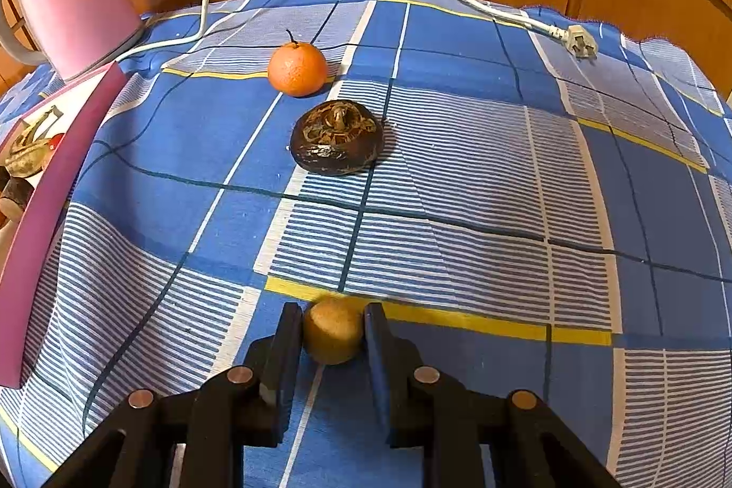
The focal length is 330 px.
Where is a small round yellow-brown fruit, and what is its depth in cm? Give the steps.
Position in the image: (331, 323)
Edges: (332, 297), (332, 364)
Size in the image = 364 - 297 = 67 px
True size ≈ 2.4 cm
Distance = focal length · true size / size in the image = 330 · 2.4 / 67 = 11.8 cm
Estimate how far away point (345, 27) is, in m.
0.258
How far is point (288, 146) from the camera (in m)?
0.169
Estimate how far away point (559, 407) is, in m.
0.091
